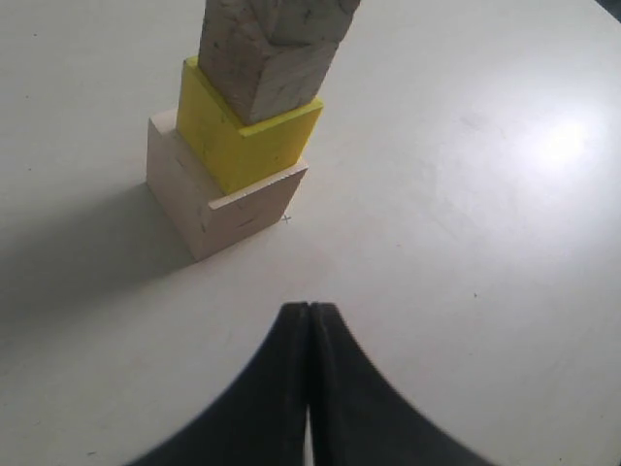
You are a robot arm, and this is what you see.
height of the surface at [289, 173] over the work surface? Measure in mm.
84 millimetres
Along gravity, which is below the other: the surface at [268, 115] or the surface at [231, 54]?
The surface at [268, 115]
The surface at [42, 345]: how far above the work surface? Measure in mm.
0 millimetres
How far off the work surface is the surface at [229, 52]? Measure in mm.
174 millimetres
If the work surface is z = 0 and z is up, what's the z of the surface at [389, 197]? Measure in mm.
0 millimetres
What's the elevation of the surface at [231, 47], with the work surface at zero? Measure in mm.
178 millimetres
